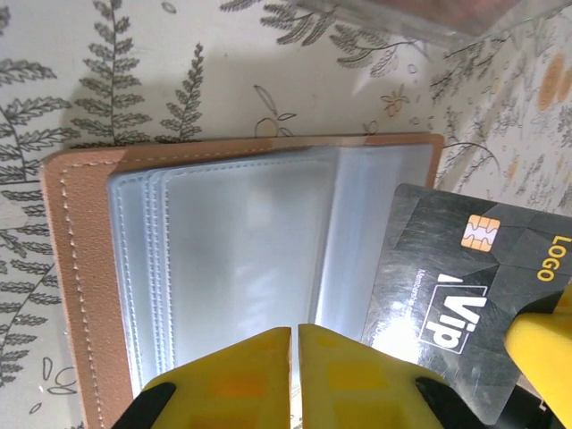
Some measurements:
depth at the point at x=40, y=305: 8.2 centimetres.
spatial distance the point at x=517, y=335 to the point at x=173, y=324: 10.6 centimetres.
the point at x=173, y=324 depth (from camera): 9.6 centimetres.
the point at x=231, y=206 distance to camera: 9.3 centimetres.
the point at x=29, y=297 camera depth: 8.0 centimetres.
